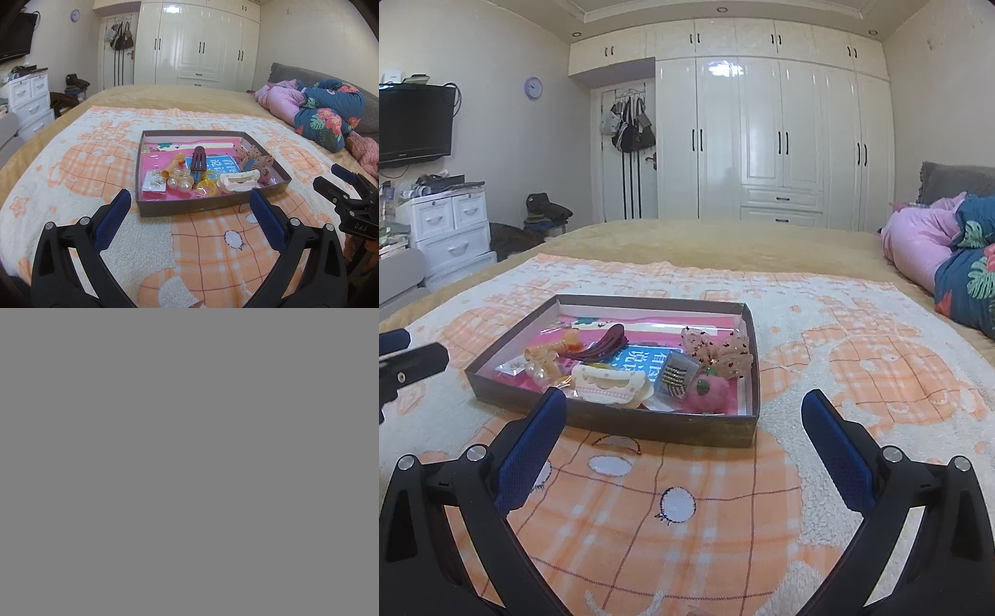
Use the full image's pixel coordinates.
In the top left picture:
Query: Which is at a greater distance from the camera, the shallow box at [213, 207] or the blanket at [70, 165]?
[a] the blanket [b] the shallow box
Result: a
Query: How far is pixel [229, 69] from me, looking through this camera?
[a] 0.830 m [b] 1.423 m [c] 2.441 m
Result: c
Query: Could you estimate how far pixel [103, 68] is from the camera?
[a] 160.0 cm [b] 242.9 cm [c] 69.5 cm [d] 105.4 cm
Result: b
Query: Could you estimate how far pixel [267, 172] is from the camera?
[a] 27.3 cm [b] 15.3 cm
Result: a
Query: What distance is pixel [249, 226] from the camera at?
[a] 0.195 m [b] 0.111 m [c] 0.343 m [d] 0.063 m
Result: a
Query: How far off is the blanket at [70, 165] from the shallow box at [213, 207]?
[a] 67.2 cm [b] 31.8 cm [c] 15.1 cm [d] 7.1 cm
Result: b
